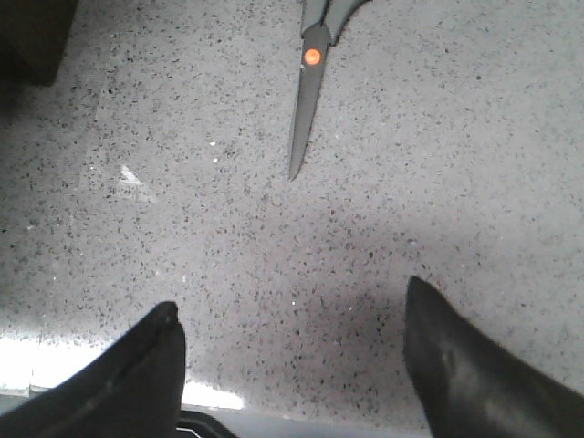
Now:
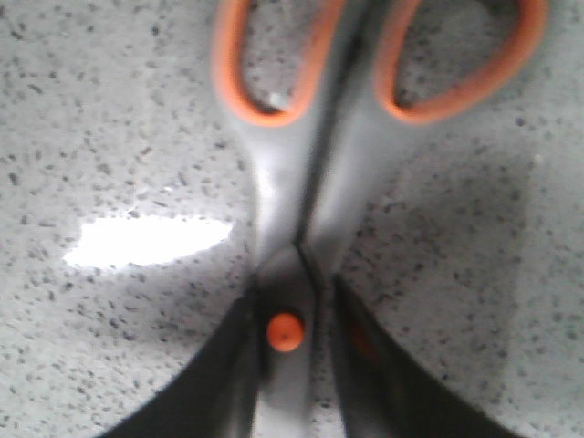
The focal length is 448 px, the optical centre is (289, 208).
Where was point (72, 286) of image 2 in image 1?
[221, 40]
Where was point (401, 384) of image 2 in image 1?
on the gripper
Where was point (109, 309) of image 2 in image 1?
[235, 51]
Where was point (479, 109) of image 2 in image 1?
out of view
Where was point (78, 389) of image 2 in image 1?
[215, 84]
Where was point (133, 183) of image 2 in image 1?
[253, 3]
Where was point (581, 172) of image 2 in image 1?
[429, 14]
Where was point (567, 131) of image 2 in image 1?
[422, 0]
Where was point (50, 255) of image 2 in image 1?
[214, 27]
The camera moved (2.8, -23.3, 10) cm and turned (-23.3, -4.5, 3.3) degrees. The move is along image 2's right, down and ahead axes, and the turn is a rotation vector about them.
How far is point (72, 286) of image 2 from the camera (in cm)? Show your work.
Same point in image 1: (221, 40)
Lens distortion: small
With the camera's turn undone = (221, 40) rotated by (23.3, 4.5, -3.3) degrees = (224, -213)
Parallax in y = -213 - 286 = -499 px
Pixels from centre = -213 - 208 = -421 px
Depth = (focal length · move down - pixels from centre · move ahead) / parallax = (448 · (-23.3) - (-421) · 10) / (-499) = (-10438.4 - (-4210)) / (-499) = -6228.4 / (-499) = 12.5 cm
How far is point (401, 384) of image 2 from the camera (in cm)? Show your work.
Same point in image 1: it moves with the camera, so can't triangulate
Depth by eye ≈ 7.4 cm
